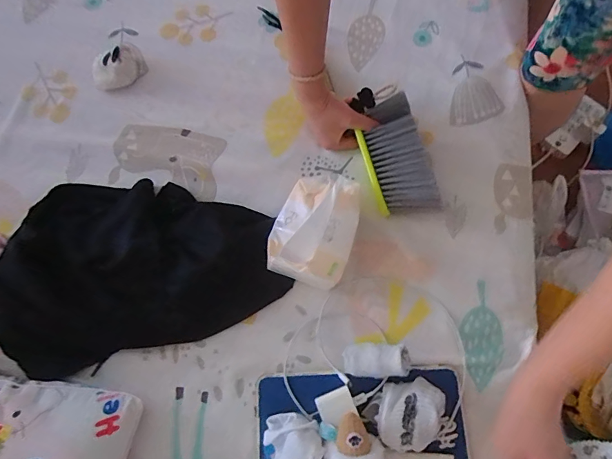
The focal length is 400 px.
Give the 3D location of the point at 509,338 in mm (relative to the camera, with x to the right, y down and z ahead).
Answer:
(267, 143, 520)

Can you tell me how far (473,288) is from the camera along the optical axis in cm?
53.7

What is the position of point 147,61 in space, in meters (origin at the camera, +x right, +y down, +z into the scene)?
(-0.262, -0.280, 0.684)

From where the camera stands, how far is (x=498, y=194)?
578mm

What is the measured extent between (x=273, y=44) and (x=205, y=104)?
0.156 meters

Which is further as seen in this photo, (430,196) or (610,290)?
(430,196)

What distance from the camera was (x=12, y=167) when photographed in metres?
0.625

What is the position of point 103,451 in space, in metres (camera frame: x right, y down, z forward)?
(-0.231, 0.254, 0.467)

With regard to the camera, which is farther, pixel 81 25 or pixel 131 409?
pixel 81 25

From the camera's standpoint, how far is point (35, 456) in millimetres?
453

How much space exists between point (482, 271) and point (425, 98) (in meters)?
0.286

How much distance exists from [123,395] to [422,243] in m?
0.429

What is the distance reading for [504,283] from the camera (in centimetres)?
54.1

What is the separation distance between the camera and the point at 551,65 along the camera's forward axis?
1.839 feet

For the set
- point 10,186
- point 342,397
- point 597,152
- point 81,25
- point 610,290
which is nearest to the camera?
point 610,290

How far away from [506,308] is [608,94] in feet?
2.541

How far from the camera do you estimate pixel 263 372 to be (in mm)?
522

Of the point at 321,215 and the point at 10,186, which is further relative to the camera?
the point at 10,186

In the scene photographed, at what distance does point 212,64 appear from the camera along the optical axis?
0.682 meters

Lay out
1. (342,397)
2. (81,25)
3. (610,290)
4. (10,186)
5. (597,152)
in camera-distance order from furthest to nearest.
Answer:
(597,152)
(81,25)
(10,186)
(342,397)
(610,290)

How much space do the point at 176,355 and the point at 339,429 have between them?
0.231 metres

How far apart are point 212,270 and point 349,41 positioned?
445 mm

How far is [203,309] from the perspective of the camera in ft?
1.723
